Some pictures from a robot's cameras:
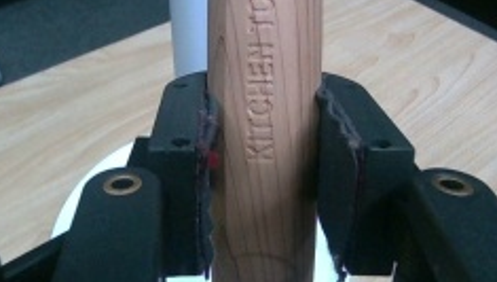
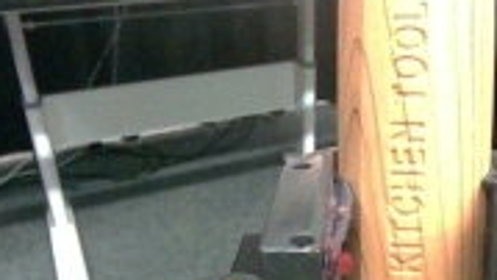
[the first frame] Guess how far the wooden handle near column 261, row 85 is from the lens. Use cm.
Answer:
9.2
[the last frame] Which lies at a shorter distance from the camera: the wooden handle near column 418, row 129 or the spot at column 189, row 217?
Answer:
wooden handle near column 418, row 129
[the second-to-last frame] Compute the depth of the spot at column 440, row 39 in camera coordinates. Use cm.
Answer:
52.0
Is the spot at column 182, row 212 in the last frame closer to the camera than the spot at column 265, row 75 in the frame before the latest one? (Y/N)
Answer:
N.
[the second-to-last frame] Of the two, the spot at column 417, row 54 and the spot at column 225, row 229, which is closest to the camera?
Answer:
spot at column 225, row 229
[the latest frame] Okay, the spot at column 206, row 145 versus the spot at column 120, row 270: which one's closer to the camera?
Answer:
spot at column 120, row 270
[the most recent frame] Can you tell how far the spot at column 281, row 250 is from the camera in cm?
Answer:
7.7
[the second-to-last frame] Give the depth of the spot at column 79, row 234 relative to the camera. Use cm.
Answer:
6.1
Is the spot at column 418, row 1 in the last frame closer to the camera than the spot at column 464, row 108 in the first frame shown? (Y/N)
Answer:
Y.
